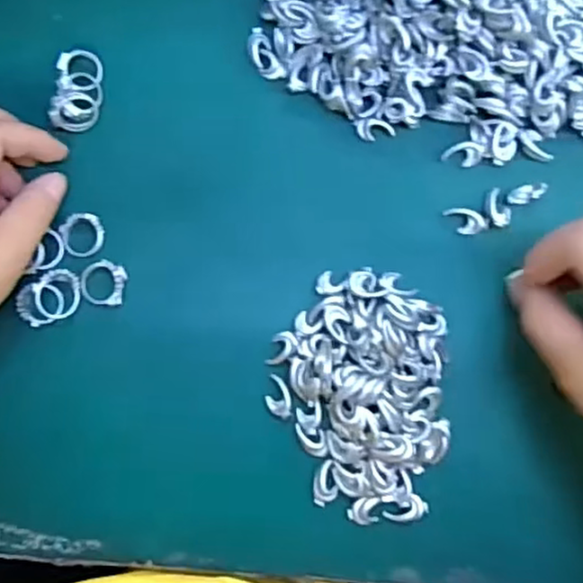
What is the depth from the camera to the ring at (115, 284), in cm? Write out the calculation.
Edge pixels: (104, 258), (104, 306)
Actual size across the view ≈ 2.4 cm
Apparent size = 306 - 258 = 48 px
Focal length ≈ 670 px
Depth = focal length * actual size / apparent size = 670 * 2.4 / 48 = 33.5 cm
